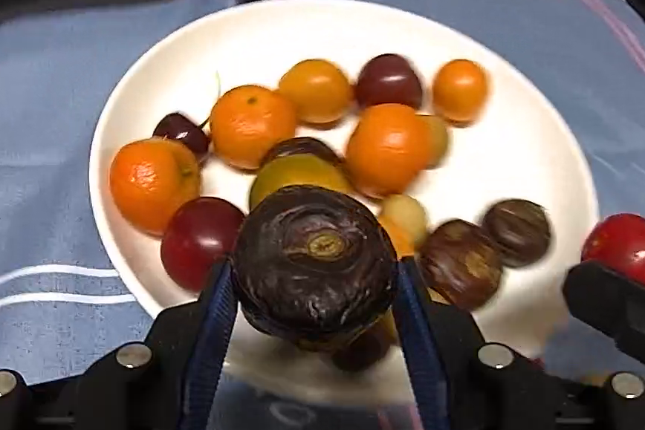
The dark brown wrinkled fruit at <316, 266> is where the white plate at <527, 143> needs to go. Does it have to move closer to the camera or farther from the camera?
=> closer
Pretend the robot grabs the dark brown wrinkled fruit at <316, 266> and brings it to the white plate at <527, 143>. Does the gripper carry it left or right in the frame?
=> right
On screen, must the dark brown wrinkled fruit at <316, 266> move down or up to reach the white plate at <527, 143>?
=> up
